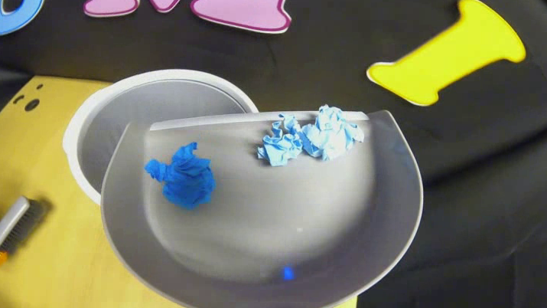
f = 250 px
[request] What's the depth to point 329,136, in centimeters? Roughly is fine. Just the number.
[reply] 17
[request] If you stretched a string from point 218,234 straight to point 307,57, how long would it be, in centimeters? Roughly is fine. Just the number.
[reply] 33
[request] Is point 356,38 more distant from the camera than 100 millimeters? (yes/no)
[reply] yes
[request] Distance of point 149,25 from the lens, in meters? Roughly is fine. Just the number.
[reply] 0.33
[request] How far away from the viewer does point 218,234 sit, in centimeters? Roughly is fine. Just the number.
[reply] 15
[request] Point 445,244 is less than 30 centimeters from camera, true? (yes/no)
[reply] no
